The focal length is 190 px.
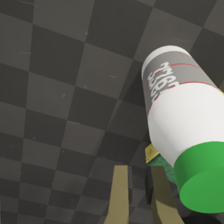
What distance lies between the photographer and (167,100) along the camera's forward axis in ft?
0.322

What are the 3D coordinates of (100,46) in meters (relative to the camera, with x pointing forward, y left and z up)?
(0.167, 0.009, 0.056)

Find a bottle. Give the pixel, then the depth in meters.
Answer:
(196, 133), 0.082 meters

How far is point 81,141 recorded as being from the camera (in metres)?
0.230

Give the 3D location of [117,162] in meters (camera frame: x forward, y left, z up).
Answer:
(0.246, -0.007, -0.064)

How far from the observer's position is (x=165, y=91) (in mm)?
105

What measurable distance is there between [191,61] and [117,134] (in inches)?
4.63

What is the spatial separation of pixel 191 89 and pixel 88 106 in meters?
0.124

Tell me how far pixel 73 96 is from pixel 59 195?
173mm

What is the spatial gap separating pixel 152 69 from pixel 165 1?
5.4cm

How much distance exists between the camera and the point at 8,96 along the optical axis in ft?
0.662

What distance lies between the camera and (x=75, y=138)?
0.746ft

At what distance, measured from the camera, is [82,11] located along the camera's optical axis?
153 mm

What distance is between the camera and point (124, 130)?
8.51 inches

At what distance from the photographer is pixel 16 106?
208mm
